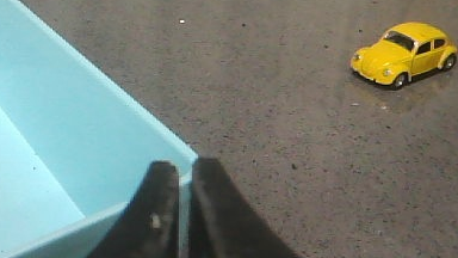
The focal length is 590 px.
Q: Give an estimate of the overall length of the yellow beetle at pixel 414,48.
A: 0.088 meters
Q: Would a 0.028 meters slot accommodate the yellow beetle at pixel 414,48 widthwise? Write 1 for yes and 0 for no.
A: 0
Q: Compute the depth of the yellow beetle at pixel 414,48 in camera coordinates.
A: 0.515 meters
